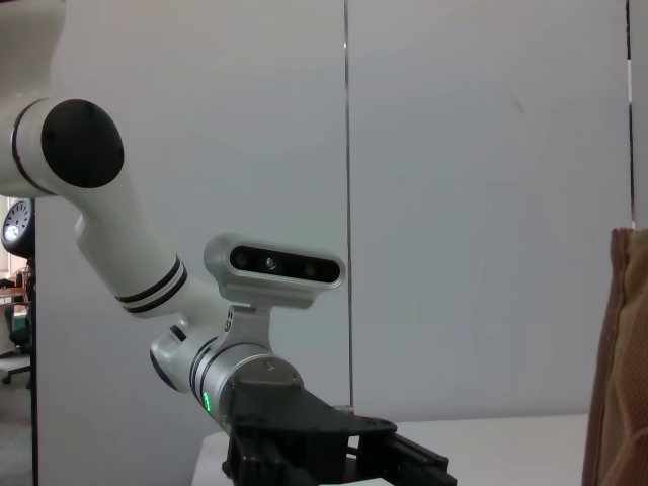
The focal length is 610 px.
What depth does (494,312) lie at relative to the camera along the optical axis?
844 millimetres

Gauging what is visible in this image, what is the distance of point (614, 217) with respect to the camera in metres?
0.852

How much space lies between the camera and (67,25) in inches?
30.78

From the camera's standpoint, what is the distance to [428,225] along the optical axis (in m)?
0.836

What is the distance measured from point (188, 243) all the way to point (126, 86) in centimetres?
21.7

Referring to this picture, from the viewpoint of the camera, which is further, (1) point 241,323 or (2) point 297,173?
(2) point 297,173

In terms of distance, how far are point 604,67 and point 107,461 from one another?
841 mm

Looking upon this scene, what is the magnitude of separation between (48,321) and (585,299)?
71.3 centimetres

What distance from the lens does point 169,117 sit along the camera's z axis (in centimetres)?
80.4

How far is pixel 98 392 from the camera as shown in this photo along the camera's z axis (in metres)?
0.792

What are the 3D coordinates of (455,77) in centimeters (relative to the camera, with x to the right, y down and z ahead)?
(16.8, -22.6, 83.5)

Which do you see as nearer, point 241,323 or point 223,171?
point 241,323

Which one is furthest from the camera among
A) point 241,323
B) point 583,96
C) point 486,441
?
point 583,96

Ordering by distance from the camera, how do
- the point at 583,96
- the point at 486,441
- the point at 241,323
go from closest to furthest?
the point at 241,323, the point at 486,441, the point at 583,96

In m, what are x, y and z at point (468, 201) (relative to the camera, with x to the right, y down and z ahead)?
(0.188, -0.058, 0.839)

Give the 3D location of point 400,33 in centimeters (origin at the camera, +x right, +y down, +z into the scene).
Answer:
(9.3, -28.3, 82.9)

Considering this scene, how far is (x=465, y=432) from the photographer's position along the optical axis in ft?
2.535

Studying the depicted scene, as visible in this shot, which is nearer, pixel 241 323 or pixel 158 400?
pixel 241 323

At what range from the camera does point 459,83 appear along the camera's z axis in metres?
0.835

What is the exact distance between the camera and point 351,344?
829 millimetres

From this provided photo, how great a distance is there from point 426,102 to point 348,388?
401 mm

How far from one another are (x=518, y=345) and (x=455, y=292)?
0.116m

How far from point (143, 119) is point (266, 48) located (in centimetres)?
18.7
